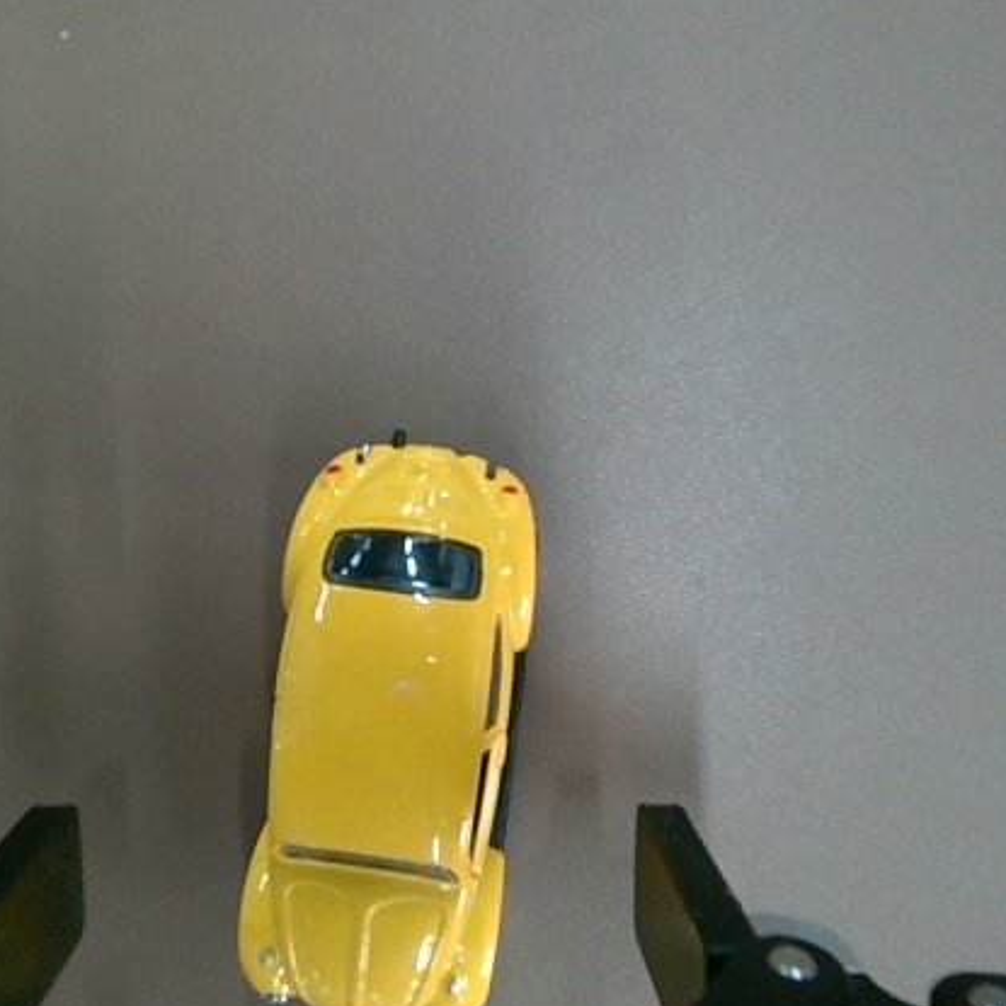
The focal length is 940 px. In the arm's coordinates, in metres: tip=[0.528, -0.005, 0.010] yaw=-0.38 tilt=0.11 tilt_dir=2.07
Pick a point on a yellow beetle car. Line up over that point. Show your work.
Yellow beetle car: pixel (372, 905)
Spot straight below the gripper: (360, 823)
Error right in the image ≈ 0.003 m
Error up in the image ≈ -0.012 m
Image right, in the arm's axes = (cos(yaw), sin(yaw)) = (cos(-0.38), sin(-0.38)) = (0.929, -0.371)
Image up, in the arm's axes = (-sin(yaw), cos(yaw)) = (0.371, 0.929)
Move = error right * image right + error up * image up = 0.003 * (0.929, -0.371) + (-0.012) * (0.371, 0.929) = (-0.002, -0.012) m
Goal = tip + move = (0.528, -0.005) + (-0.002, -0.012) = (0.526, -0.017) m
Distance to move = sqrt((-0.002)^2 + (-0.012)^2) = 0.012 m
Lined up already (within 0.02 m)? 0.012 < 0.02, so yes
